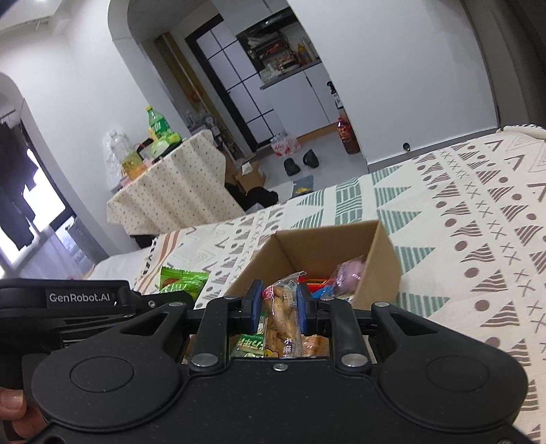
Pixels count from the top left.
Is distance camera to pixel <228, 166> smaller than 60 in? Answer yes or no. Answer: no
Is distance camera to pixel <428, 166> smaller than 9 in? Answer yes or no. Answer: no
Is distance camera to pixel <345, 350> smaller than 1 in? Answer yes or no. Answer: no
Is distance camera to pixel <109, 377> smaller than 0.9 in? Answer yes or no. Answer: no
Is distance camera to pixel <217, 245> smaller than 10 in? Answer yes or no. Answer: no
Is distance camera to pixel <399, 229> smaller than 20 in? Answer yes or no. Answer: yes
